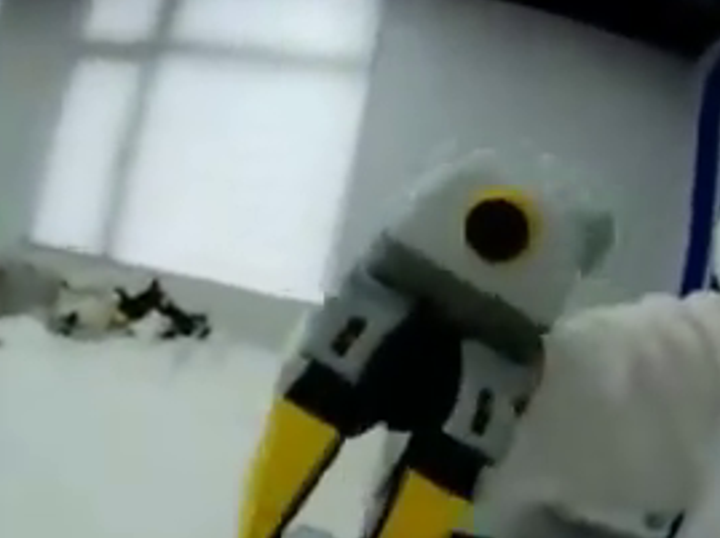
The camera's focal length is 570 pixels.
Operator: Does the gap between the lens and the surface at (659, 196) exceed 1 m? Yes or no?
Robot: yes
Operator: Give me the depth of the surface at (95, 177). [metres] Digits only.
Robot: 2.54
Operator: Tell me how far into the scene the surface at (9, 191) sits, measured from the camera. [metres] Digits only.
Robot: 2.55
